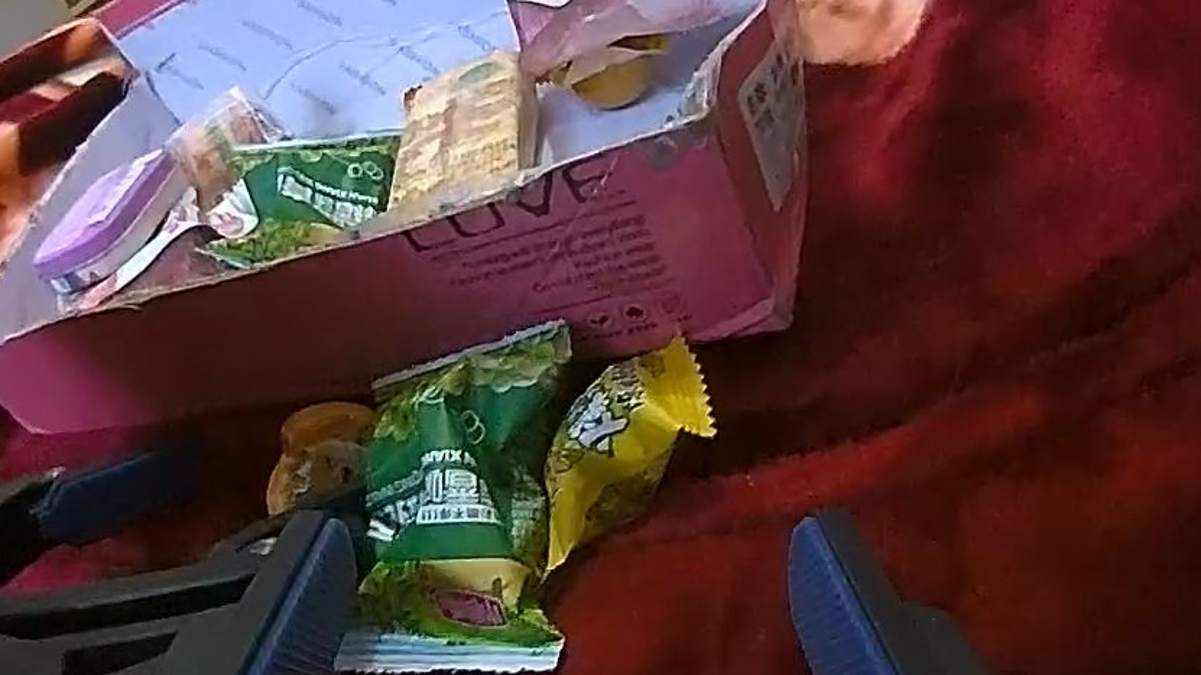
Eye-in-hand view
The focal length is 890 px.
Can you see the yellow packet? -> Yes
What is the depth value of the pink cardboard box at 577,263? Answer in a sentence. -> That's 17.1 cm.
